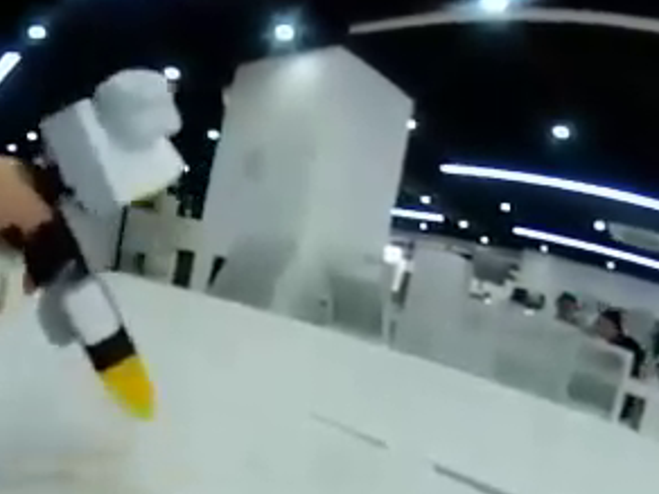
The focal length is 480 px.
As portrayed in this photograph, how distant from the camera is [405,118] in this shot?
334.3 cm

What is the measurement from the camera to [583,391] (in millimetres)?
1522

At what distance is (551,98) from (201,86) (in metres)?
2.756

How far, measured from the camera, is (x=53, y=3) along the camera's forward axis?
2.534 m

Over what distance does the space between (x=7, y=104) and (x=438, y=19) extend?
375.8cm

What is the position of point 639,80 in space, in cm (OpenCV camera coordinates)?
(217.7, -135.7, 273.4)

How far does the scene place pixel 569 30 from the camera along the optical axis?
2.552 m

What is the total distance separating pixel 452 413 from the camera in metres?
0.514

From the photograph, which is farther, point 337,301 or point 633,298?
point 633,298

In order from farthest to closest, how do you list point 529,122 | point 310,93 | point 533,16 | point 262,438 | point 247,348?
point 529,122
point 310,93
point 533,16
point 247,348
point 262,438

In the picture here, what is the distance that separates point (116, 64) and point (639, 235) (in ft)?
16.814

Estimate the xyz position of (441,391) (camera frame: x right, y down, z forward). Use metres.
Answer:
(0.156, 0.192, 0.617)

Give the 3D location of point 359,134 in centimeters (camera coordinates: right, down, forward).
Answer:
(19.9, -73.3, 299.4)

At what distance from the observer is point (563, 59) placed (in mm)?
2828

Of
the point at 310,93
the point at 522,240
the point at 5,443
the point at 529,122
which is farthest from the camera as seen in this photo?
the point at 522,240

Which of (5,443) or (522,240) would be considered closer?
(5,443)

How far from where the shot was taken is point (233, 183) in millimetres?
3053

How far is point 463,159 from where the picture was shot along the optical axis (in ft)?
14.583

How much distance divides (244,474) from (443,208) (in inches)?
186.05

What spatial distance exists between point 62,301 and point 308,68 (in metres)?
2.915

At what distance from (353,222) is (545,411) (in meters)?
2.382

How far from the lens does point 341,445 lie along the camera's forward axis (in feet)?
1.131

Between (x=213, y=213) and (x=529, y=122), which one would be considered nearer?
(x=213, y=213)
